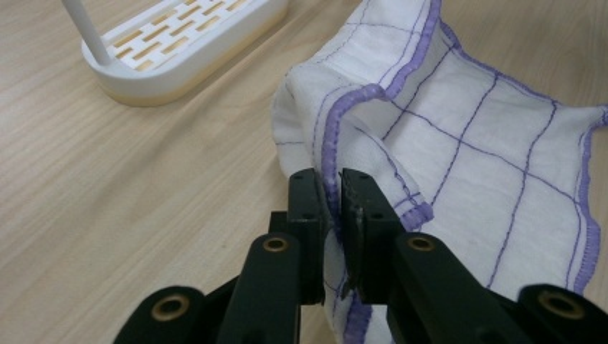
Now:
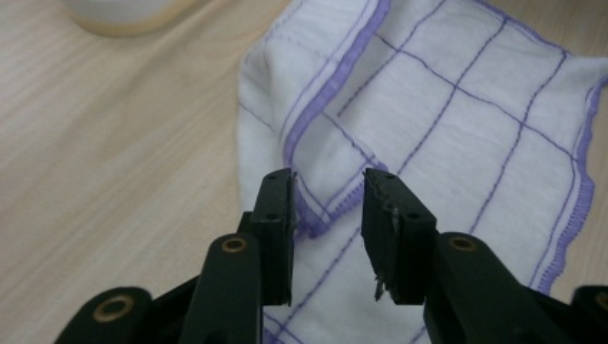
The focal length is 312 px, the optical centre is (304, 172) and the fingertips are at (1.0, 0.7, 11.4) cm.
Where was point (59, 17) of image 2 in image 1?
[93, 91]
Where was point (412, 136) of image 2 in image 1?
[426, 192]
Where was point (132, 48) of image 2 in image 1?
[158, 116]
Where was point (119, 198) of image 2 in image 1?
[146, 259]
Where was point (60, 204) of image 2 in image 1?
[93, 266]
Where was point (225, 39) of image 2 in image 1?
[242, 104]
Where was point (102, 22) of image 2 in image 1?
[132, 94]
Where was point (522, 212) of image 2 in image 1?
[536, 258]
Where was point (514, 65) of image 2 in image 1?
[510, 117]
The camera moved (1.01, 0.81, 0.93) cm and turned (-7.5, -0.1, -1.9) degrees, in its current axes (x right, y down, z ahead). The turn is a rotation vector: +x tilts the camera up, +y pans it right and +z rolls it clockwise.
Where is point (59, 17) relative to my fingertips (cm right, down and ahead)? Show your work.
In image 1: (93, 91)
Lens distortion: small
Without the rotation = (93, 91) rotated by (7.5, 0.1, 1.9) degrees = (88, 38)
Shift in x = 88 - 59 = 29 px
Pixels from centre = 88 - 304 = -216 px
Depth = (focal length * move right - pixels from centre * move ahead) / shift = (312 * 1.01 - (-216) * 0.93) / 29 = (315.12 - (-200.88)) / 29 = 516 / 29 = 17.8 cm
Right of the camera = (x - centre x) * depth / focal length = (59 - 304) * 17.8 / 312 = -14.0 cm
Down from the camera = (y - centre y) * depth / focal length = (17 - 172) * 17.8 / 312 = -8.8 cm
Offset = (right, down, depth) - fingertips = (-14.0, -8.8, 17.8) - (1.0, 0.7, 11.4) = (-15.0, -9.5, 6.4) cm
Is that point where the fingertips would close? no
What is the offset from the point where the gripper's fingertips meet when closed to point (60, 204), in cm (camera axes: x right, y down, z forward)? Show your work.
In image 1: (93, 266)
Lens distortion: small
Without the rotation = (93, 266) rotated by (7.5, 0.1, 1.9) degrees = (98, 216)
Shift in x = 98 - 60 = 38 px
Pixels from centre = 98 - 304 = -206 px
Depth = (focal length * move right - pixels from centre * move ahead) / shift = (312 * 1.01 - (-206) * 0.93) / 38 = (315.12 - (-191.58)) / 38 = 506.7 / 38 = 13.3 cm
Right of the camera = (x - centre x) * depth / focal length = (60 - 304) * 13.3 / 312 = -10.4 cm
Down from the camera = (y - centre y) * depth / focal length = (204 - 172) * 13.3 / 312 = 1.4 cm
Offset = (right, down, depth) - fingertips = (-10.4, 1.4, 13.3) - (1.0, 0.7, 11.4) = (-11.4, 0.7, 1.9) cm
Is that point where the fingertips would close? no
